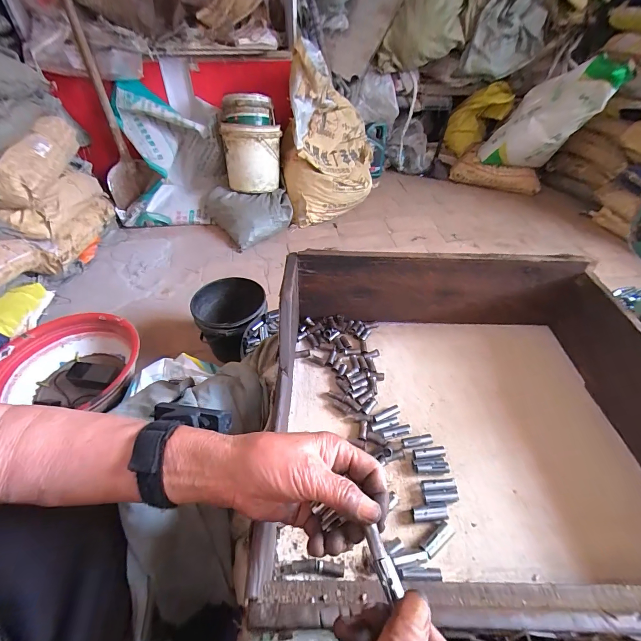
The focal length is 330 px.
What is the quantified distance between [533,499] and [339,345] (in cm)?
30.2

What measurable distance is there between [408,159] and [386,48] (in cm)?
64.7

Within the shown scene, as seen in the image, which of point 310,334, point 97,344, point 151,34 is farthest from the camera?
point 151,34

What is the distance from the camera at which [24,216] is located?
3.418 feet

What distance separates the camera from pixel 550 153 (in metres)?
1.80

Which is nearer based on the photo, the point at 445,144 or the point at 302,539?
the point at 302,539

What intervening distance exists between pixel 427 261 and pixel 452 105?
229.2 cm

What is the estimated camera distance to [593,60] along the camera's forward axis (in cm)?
150.9

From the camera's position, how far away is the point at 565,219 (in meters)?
1.84

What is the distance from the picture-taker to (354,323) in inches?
21.36

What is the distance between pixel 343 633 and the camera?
20.4cm

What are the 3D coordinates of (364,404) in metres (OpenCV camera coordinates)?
(0.059, 0.113, 0.437)

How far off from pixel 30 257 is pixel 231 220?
67.5 centimetres

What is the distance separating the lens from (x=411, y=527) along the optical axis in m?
0.34

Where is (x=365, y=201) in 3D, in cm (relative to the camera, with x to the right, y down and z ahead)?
(24.6, -64.4, 177.1)

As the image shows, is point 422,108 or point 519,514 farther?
point 422,108

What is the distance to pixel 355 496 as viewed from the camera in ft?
0.75

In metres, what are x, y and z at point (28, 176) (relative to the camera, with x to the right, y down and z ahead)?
(-0.874, -0.432, 0.979)

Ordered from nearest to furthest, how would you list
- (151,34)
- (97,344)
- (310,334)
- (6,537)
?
(6,537)
(310,334)
(97,344)
(151,34)

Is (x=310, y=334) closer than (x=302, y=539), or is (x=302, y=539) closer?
(x=302, y=539)

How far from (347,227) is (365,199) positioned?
254mm

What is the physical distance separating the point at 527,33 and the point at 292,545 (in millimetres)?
2749

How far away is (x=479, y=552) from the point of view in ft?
1.06
